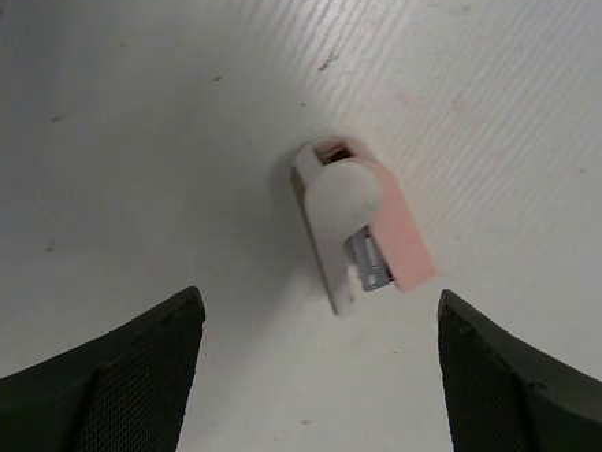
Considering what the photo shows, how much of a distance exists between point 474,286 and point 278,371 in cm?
9.5

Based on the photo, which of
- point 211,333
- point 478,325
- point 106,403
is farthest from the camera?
point 211,333

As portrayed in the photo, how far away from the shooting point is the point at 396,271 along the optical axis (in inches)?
7.64

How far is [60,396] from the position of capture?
79mm

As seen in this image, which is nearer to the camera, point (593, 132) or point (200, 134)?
point (200, 134)

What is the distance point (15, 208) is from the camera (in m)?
0.185

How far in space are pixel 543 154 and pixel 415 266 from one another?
0.073m

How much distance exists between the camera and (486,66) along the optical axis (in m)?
0.191

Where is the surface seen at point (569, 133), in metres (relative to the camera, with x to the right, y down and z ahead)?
(0.108, -0.037, 0.208)

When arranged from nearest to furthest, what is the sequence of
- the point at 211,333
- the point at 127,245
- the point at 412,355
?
the point at 127,245 → the point at 211,333 → the point at 412,355

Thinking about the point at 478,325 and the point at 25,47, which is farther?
the point at 25,47

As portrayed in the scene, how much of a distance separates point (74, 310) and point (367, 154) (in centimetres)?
12.3

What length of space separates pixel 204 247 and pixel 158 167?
0.034 metres

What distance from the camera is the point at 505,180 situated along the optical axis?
0.213m

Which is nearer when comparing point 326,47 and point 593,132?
point 326,47

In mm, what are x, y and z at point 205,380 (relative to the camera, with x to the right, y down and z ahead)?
(-40, 66, 230)

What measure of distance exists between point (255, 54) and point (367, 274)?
0.281 ft

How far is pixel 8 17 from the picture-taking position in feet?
0.527

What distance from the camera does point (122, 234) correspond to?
0.642 feet

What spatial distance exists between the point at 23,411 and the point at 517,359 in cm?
7.8

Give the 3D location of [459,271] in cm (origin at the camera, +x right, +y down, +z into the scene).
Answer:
(6.9, 2.0, 22.9)

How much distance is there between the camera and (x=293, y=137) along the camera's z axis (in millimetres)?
190

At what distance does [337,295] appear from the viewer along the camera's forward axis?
0.626 ft
